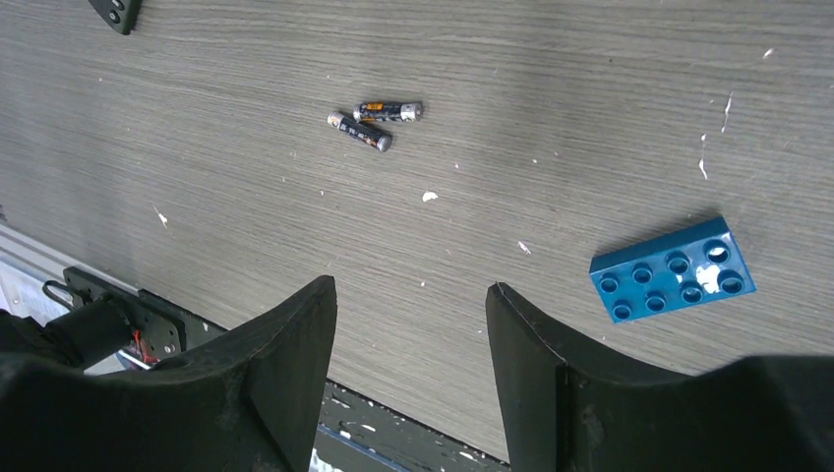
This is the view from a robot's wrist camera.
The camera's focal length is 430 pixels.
Query: The blue block at [679, 270] width? Round it.
Result: I'd put it at 4 cm.
Query: Distance of the blue block at [679, 270] from the lens? Round it.
Result: About 20 cm.
Query: Estimate depth: the battery at [372, 137]. Round it.
Result: Depth: 26 cm.
